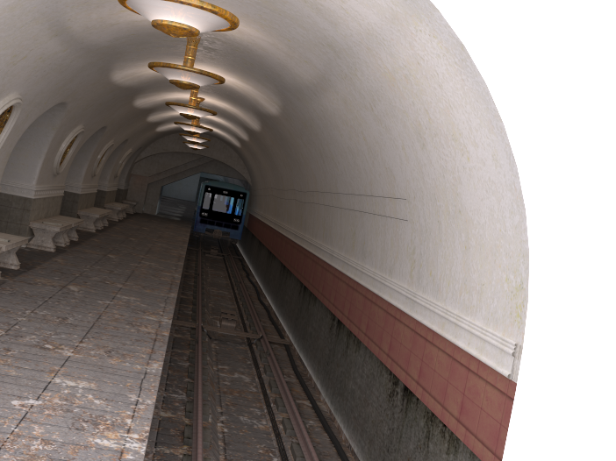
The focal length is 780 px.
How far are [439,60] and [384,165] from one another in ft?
10.8

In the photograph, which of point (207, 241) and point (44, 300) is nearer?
point (44, 300)

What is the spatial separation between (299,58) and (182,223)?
24.7m

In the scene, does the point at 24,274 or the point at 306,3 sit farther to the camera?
the point at 24,274

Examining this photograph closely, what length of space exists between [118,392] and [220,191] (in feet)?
92.0

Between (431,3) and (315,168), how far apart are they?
927cm

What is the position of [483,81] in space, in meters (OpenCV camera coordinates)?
(1.22, -1.04, 5.44)

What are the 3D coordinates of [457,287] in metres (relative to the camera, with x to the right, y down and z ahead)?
(1.32, 0.51, 7.00)

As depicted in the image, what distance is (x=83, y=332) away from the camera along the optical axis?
8731mm

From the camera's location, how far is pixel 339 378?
11.5 m

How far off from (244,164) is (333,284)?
21807 mm

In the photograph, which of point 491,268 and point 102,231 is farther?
point 102,231

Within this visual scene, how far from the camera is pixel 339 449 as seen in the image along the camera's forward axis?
9671mm

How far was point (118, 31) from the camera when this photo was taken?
10614 mm

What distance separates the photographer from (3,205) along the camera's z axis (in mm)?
14923

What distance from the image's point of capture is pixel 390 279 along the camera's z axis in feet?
30.4

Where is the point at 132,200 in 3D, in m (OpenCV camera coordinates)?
(-8.00, -1.37, 35.01)

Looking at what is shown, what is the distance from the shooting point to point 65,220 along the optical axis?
17.1 metres

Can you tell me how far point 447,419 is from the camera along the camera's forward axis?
6.74m

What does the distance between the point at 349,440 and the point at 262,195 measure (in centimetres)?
1887

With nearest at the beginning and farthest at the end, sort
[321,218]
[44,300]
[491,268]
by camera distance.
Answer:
[491,268] → [44,300] → [321,218]

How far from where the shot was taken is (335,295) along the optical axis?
12.4 meters

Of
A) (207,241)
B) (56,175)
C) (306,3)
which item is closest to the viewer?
(306,3)
